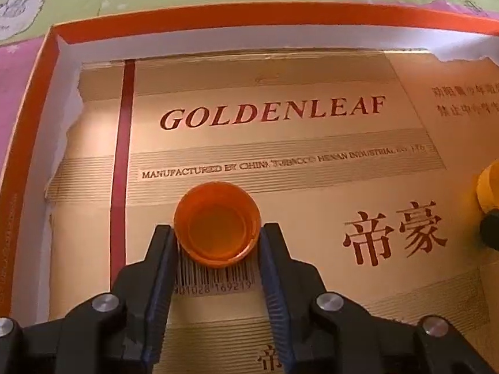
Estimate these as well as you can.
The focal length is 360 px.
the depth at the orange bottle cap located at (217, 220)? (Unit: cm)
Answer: 12.4 cm
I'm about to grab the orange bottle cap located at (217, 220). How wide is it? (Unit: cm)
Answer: 2.9 cm
